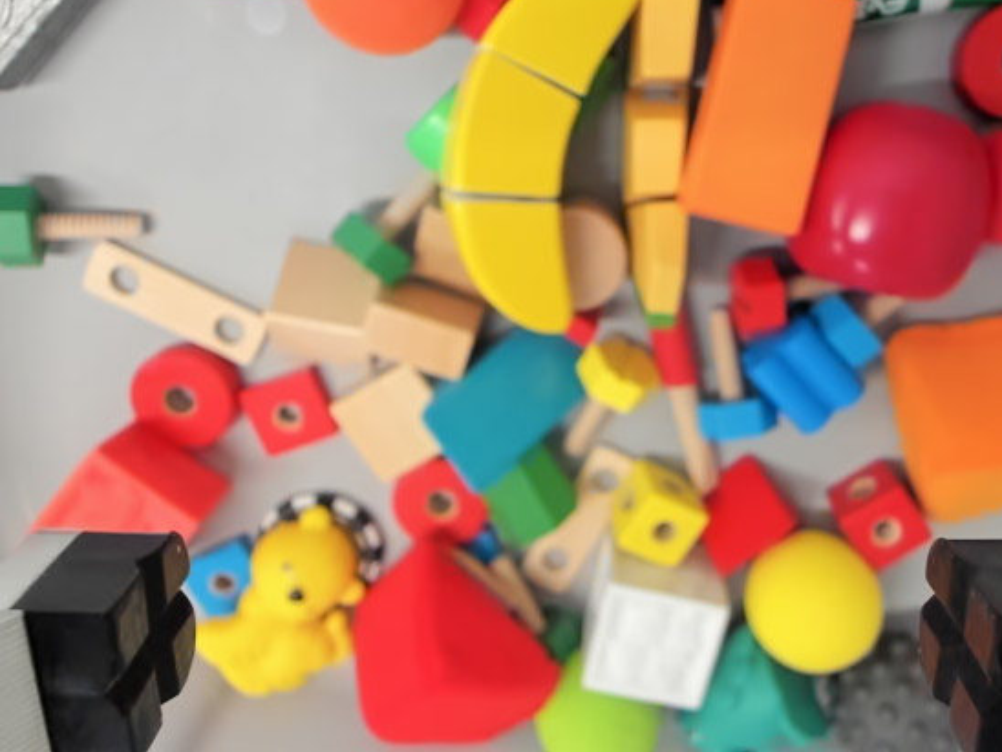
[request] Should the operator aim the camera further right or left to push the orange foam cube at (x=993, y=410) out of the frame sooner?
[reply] left
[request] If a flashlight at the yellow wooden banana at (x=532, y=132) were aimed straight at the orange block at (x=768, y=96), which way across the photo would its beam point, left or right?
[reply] right
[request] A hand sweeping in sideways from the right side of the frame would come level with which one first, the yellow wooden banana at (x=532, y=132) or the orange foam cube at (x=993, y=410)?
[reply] the orange foam cube
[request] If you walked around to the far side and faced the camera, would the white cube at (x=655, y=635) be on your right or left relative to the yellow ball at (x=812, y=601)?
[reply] right
